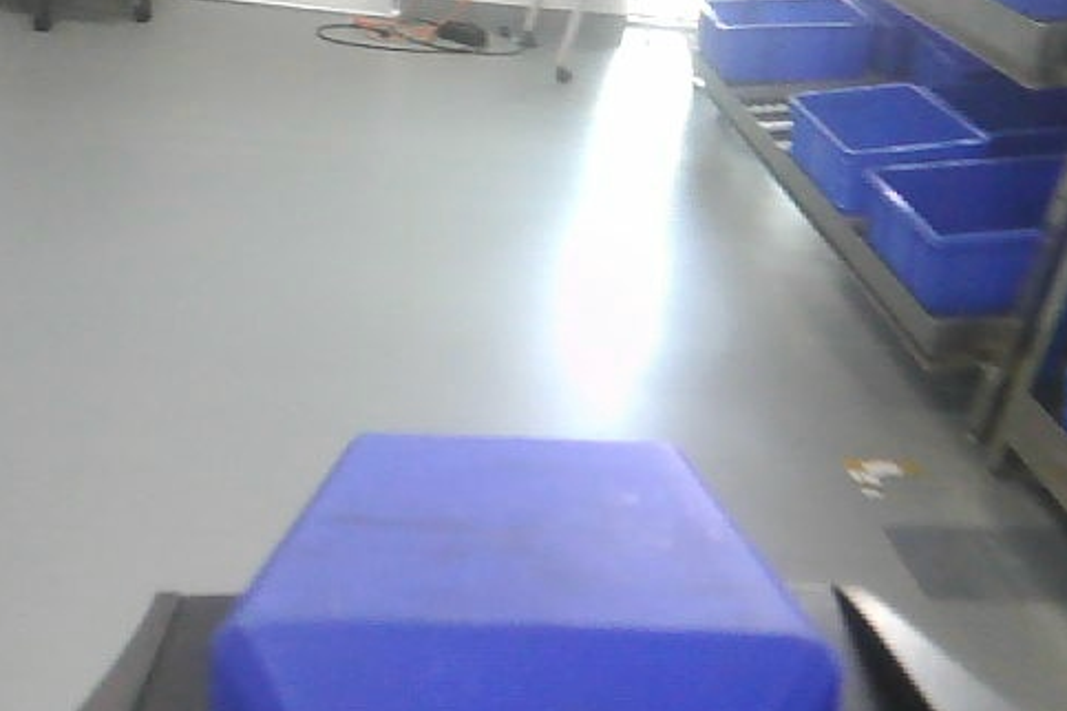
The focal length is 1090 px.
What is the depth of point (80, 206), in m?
2.537
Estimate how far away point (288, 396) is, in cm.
196.7
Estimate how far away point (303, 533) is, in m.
0.090
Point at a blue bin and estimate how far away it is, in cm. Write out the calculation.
Position in the image: (524, 698)
Endpoints: (213, 683), (838, 683)
Span in the image = 838 - 213 = 625 px
Actual span ≈ 4.2 cm
Distance = focal length × actual span / span in the image = 1090 × 4.2 / 625 = 7.3 cm
